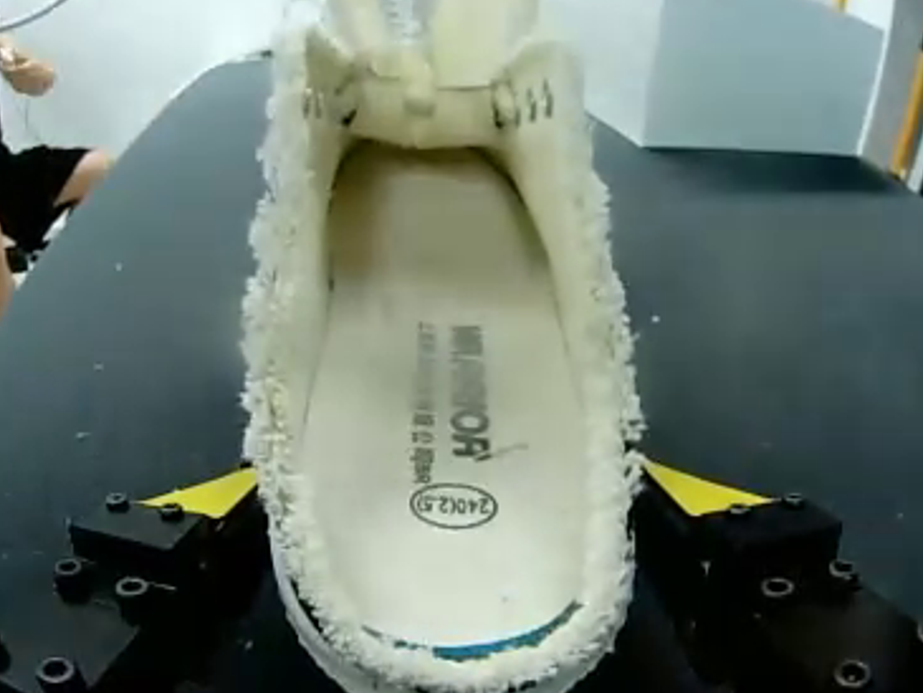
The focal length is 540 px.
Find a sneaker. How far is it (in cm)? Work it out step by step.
Position in the image: (443, 393)
Edges: (243, 321), (623, 313)
Size in pixels = sqrt((623 - 243)^2 + (321 - 313)^2) = 380 px
True size: about 7.8 cm
Distance from the camera = focal length * true size / size in pixels = 540 * 7.8 / 380 = 11.1 cm
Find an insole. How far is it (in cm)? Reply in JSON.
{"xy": [443, 466], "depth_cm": 10.8}
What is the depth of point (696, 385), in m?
0.17
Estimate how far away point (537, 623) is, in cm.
7.7
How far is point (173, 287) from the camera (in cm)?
20.0
